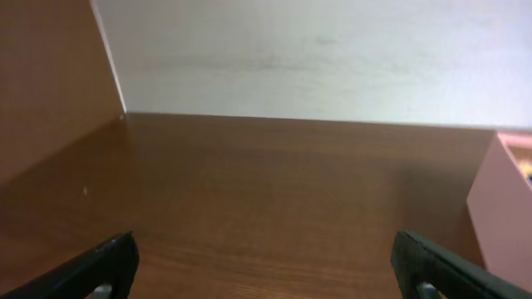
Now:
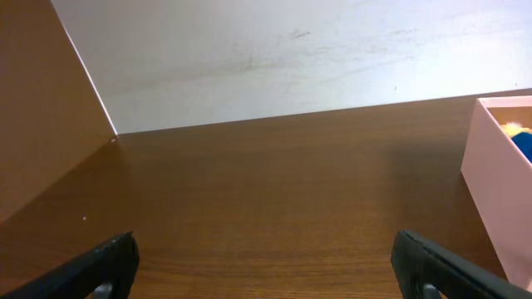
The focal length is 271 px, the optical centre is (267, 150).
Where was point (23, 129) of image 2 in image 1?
[37, 93]
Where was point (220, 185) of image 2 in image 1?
[225, 178]
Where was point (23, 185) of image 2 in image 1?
[28, 148]
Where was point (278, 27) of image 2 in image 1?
[304, 31]
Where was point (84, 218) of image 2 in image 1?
[85, 191]
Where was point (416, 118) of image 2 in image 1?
[426, 142]
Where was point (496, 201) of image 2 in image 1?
[501, 237]
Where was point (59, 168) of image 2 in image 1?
[65, 136]
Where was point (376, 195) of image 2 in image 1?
[379, 212]
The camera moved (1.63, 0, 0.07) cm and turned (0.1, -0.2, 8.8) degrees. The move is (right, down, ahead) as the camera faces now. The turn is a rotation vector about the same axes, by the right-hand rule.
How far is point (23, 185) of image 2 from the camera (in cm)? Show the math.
In image 1: (28, 148)
Lens distortion: small
Without the rotation = (28, 148) rotated by (-0.1, 0.2, -8.8) degrees = (32, 185)
Disparity in x = 32 - 23 = 9 px, too small to triangulate
Estimated depth ≈ 49.5 cm
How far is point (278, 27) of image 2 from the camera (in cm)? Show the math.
In image 1: (304, 31)
Lens distortion: small
Without the rotation = (304, 31) rotated by (-0.1, 0.2, -8.8) degrees = (286, 27)
Disparity in x = 286 - 278 = 8 px, too small to triangulate
Estimated depth ≈ 53.5 cm
